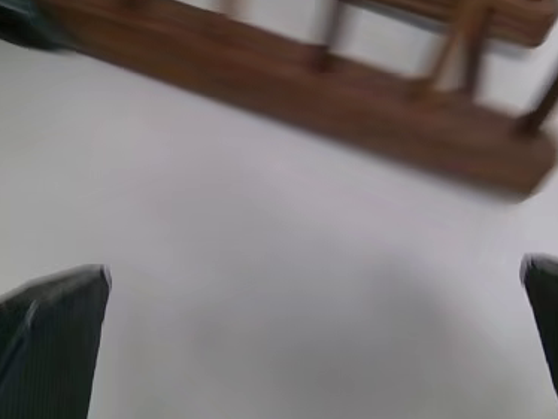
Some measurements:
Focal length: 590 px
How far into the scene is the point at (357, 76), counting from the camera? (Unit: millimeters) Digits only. 218
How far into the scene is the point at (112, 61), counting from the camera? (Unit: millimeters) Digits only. 227
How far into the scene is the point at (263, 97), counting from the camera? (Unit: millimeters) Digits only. 223
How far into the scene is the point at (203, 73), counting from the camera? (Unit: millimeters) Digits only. 225
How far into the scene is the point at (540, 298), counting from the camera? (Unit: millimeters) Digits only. 97
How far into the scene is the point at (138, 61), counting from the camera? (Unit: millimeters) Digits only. 226
